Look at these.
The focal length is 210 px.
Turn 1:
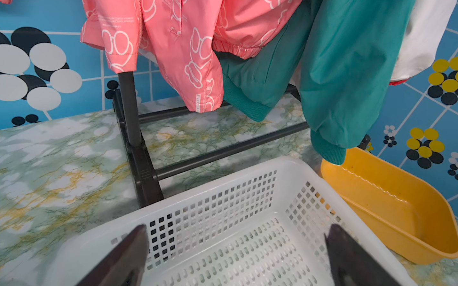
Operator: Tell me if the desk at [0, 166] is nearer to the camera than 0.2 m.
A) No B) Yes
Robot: A
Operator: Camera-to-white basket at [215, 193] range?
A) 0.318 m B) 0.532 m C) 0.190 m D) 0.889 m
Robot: A
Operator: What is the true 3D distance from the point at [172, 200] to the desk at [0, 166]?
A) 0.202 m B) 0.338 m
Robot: B
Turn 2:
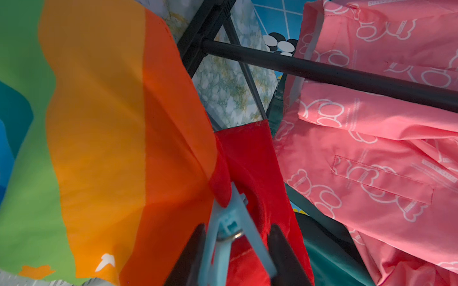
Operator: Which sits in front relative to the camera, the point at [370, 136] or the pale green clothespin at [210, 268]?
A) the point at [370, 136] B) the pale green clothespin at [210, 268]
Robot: B
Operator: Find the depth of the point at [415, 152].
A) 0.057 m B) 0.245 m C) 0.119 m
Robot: B
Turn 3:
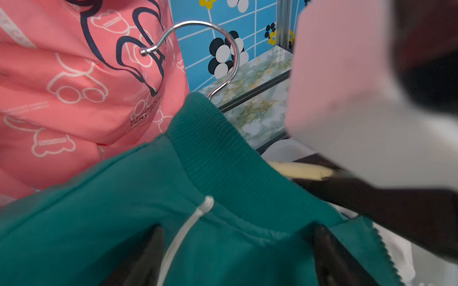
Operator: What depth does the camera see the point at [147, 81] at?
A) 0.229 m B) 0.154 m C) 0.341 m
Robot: A
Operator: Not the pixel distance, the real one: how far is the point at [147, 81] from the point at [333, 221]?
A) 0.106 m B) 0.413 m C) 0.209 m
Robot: C
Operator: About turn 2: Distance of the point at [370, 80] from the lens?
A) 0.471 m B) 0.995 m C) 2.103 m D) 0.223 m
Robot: D
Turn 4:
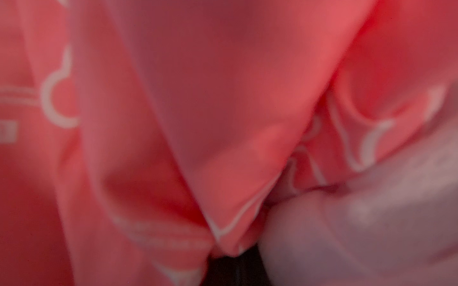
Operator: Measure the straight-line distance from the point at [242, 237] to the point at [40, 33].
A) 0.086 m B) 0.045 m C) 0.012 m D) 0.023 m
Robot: A
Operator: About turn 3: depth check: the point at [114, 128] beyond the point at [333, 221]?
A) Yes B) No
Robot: A
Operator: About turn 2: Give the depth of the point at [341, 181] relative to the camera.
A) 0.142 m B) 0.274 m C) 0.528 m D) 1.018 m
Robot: B
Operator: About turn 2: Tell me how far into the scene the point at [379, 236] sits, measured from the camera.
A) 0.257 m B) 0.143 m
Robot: A
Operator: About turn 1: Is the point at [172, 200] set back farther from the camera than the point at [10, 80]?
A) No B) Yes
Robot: A
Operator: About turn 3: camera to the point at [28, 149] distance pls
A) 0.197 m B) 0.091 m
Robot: A
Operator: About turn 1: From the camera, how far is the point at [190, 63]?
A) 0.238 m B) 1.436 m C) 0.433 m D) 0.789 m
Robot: A
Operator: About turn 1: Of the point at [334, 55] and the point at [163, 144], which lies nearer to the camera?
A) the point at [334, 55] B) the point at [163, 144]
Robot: A
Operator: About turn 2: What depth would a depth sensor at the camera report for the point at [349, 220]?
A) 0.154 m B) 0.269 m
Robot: B
